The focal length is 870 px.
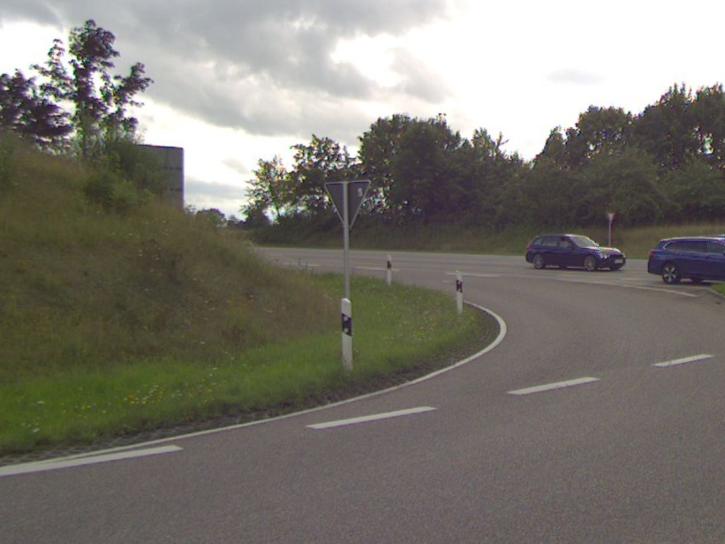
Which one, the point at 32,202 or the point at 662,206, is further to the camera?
the point at 662,206

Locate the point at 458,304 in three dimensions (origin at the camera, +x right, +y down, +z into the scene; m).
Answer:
(2.21, 0.70, 19.55)

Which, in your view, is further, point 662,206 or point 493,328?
point 662,206

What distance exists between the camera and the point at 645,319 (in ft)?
55.7

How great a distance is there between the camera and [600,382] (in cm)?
1019

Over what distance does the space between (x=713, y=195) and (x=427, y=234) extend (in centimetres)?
2275

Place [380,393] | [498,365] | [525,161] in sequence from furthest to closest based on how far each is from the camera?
1. [525,161]
2. [498,365]
3. [380,393]

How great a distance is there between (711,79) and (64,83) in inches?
2251

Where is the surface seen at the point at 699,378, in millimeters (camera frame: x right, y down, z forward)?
(4096, 1249, 10215)

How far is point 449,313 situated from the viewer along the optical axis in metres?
18.1

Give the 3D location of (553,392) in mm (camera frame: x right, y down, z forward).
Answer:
(2165, 1305, 9653)

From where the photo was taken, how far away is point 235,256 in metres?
21.1

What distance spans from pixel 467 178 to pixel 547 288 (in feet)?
157

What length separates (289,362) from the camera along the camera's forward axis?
12051 millimetres

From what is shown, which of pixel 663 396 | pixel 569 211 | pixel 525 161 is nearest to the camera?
pixel 663 396

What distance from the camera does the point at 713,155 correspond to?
72829 millimetres

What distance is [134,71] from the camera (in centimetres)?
3393

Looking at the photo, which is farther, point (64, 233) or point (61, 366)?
point (64, 233)

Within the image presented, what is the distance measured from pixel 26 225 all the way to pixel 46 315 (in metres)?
3.08

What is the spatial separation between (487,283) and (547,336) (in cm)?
1149

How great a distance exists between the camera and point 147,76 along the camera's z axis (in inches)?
1341

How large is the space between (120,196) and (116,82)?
16.3m

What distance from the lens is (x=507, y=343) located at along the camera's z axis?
1425 centimetres
